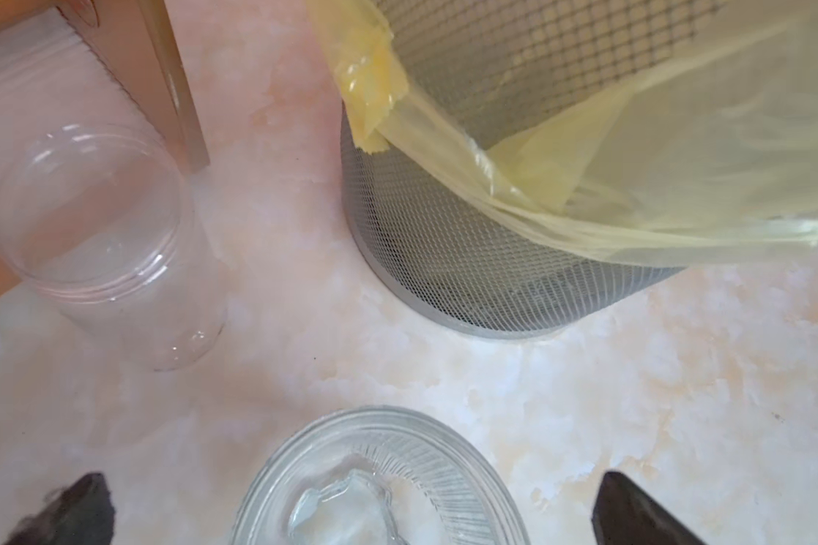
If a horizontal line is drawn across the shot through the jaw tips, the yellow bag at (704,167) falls above it.
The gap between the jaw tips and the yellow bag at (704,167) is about 8cm.
